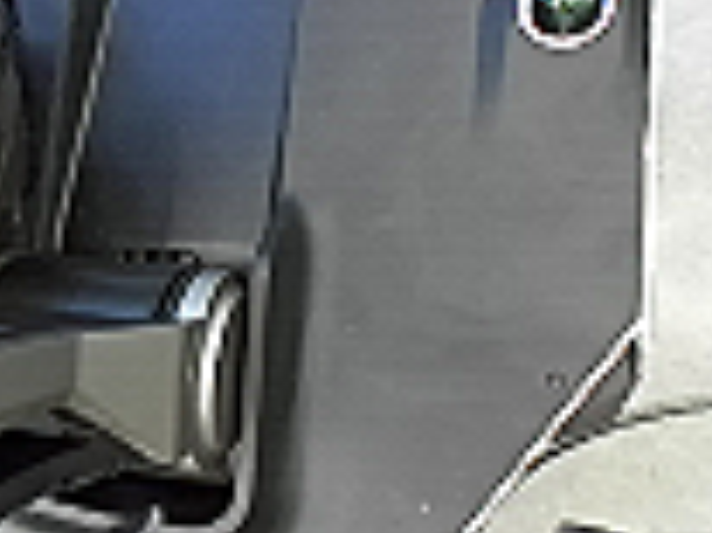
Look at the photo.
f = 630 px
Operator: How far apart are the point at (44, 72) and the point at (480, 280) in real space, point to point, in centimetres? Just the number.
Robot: 35.7
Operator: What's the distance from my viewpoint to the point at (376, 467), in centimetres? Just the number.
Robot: 38.5
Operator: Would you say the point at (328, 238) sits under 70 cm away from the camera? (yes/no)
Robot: yes
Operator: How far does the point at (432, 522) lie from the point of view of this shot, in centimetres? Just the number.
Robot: 37.8
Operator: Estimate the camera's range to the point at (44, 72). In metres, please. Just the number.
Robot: 0.454
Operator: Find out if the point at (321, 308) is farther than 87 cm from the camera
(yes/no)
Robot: no
